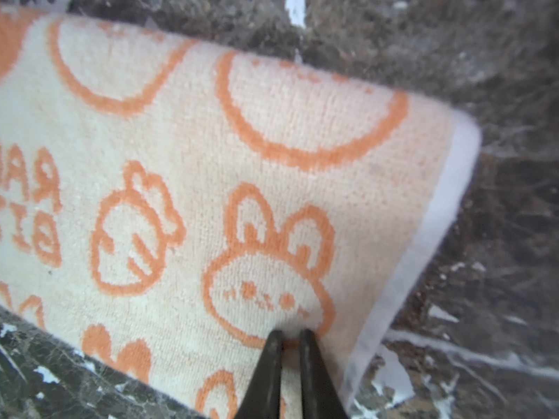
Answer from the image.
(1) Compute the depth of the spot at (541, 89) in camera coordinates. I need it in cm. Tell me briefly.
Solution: Close to 6.3 cm.
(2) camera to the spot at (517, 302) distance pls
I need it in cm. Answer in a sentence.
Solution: The camera is 7.5 cm from the spot at (517, 302).
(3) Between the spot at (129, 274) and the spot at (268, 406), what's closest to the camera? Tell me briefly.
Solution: The spot at (268, 406), I think.
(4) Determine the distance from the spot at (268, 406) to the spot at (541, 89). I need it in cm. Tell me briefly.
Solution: Best guess: 11.0 cm.
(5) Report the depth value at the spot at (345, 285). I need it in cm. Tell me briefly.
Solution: 7.2 cm, roughly.
